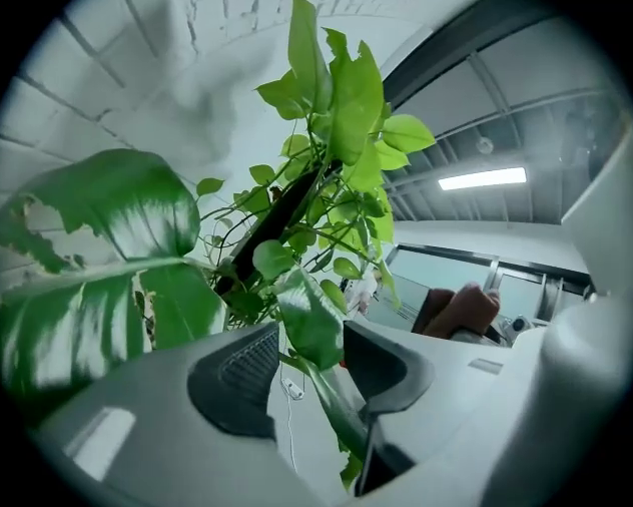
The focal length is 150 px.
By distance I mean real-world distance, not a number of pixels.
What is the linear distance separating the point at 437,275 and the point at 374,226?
8.555 feet

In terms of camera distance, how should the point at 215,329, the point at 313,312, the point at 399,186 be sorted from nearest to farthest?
the point at 215,329
the point at 313,312
the point at 399,186

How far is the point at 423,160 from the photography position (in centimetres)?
199.5

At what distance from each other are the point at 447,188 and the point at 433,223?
1.244 m

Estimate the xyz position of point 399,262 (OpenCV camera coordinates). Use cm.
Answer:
(178.6, 18.7, 304.0)

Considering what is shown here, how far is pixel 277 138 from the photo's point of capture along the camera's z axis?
638 mm

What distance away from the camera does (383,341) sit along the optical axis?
65 mm

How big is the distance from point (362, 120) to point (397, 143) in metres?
0.352

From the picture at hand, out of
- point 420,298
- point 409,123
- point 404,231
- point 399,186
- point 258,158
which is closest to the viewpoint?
point 409,123

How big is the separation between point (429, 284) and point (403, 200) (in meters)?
1.958

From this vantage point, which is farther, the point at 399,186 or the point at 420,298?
the point at 399,186

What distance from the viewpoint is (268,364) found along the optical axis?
0.270 feet

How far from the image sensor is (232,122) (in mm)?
325

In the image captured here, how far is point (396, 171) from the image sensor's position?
2621 mm

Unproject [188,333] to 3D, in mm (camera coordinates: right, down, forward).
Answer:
(-83, 53, 74)

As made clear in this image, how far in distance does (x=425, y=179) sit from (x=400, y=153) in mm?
2727

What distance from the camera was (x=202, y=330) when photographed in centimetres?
8.4

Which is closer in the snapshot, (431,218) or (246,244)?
(246,244)

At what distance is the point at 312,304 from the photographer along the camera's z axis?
15.5cm

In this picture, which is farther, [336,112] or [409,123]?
[409,123]

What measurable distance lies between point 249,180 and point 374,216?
73.8 centimetres

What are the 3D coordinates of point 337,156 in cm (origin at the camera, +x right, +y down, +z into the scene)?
(3.2, -14.7, 20.5)

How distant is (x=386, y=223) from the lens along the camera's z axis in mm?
391
